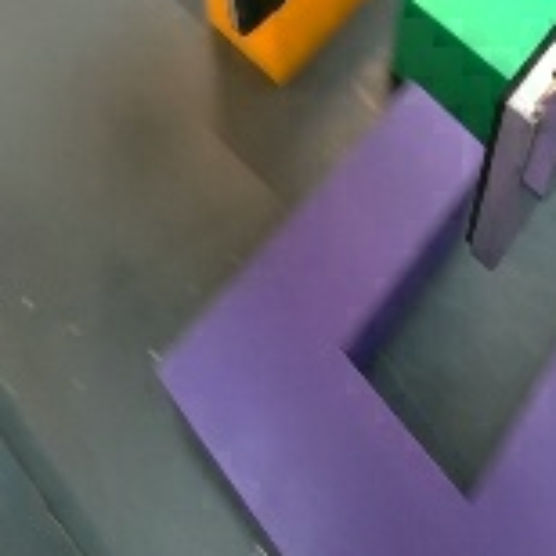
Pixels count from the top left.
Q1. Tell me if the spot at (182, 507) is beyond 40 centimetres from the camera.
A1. no

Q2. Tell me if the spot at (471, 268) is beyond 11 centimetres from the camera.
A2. yes

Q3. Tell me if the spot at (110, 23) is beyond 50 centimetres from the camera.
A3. no

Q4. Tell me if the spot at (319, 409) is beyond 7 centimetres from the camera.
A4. yes

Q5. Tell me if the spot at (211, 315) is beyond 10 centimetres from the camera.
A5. yes

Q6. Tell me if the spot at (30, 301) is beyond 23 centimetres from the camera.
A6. no

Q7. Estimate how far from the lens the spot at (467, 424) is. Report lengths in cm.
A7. ~16.3 centimetres

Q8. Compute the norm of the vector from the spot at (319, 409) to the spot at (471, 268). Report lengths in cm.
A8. ~7.3 centimetres

